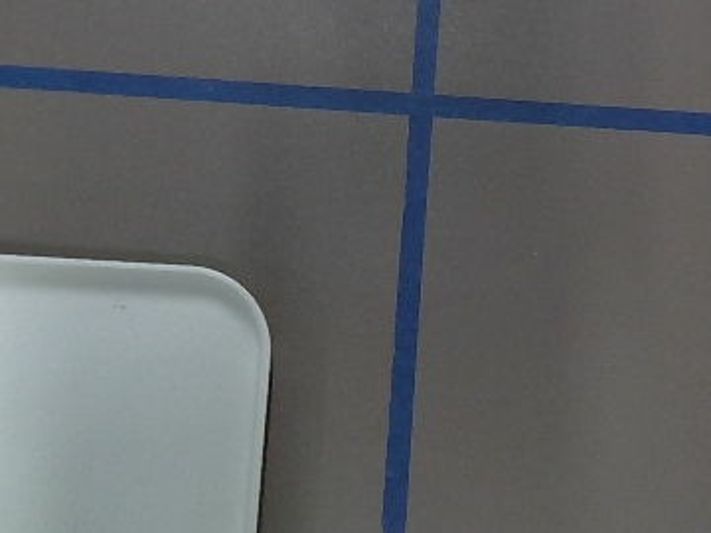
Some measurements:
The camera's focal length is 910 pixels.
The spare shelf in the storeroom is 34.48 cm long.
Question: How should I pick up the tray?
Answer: Grip it by its raised rim and keep it level as you lift.

Question: How far away from the viewer does pixel (200, 383) sit?
Answer: Depth: 38.2 centimeters.

Question: Report the depth value at pixel (455, 79).
Answer: The camera is 39.8 centimeters from pixel (455, 79).

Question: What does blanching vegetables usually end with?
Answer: A plunge into ice water

Question: Pixel (474, 308): more than 60 centimeters from the lens or not? Answer yes or no.
Answer: No.

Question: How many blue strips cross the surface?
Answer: Two strips

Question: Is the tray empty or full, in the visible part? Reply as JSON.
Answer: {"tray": "empty"}

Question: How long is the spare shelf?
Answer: 34.48 cm

Question: Determine whether the tray near (78, 449) is positioned at a distance of less than 30 centimeters from the camera. Answer yes or no.
Answer: No.

